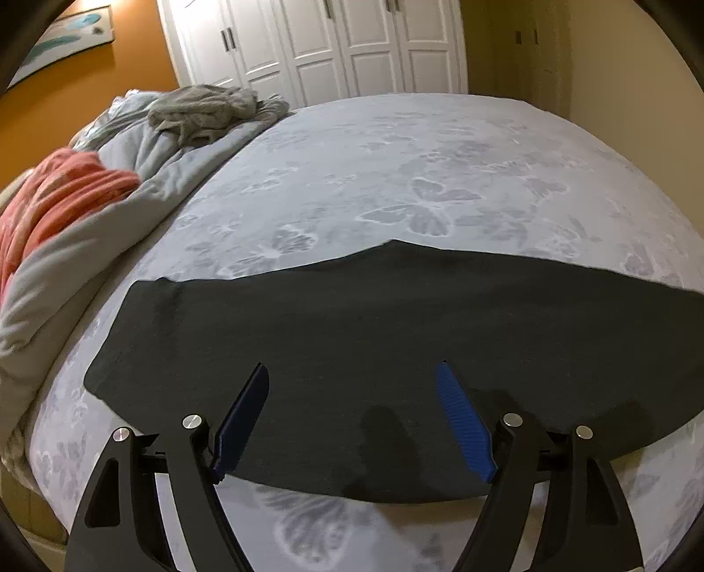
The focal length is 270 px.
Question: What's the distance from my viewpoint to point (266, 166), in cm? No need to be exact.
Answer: 53 centimetres.

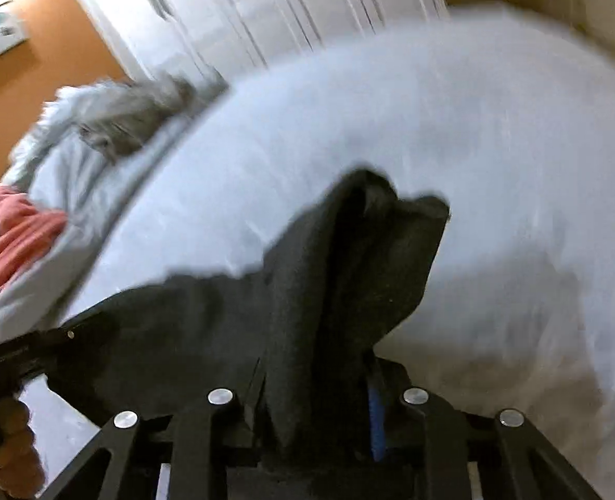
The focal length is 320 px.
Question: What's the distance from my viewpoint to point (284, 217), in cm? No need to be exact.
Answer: 42 centimetres.

